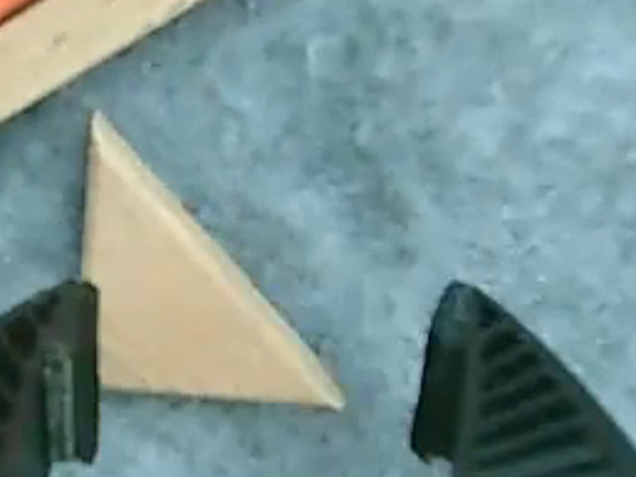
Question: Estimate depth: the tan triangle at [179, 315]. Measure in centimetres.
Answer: 14.1

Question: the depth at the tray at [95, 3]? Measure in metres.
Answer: 0.122

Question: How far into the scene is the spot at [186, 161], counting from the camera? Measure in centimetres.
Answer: 13.9

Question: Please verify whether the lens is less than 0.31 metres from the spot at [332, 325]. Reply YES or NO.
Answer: YES

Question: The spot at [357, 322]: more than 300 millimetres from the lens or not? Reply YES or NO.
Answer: NO

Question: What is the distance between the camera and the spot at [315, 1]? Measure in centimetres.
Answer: 13.5

